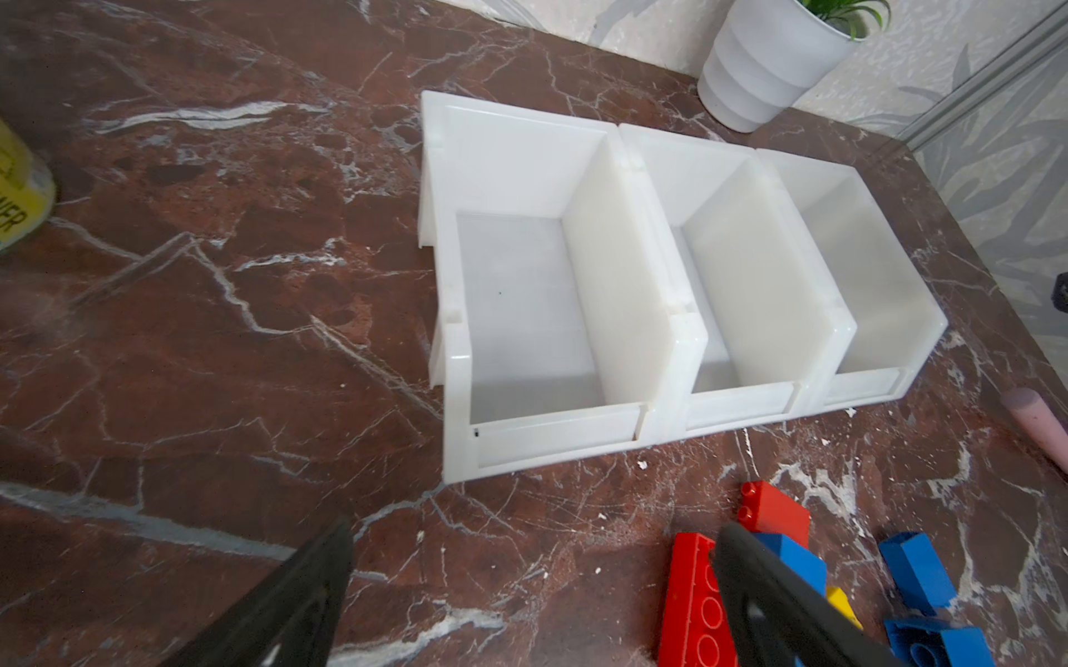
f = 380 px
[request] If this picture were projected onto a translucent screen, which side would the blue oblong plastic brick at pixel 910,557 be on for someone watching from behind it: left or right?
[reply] left
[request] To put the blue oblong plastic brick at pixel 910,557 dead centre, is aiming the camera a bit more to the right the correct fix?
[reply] yes
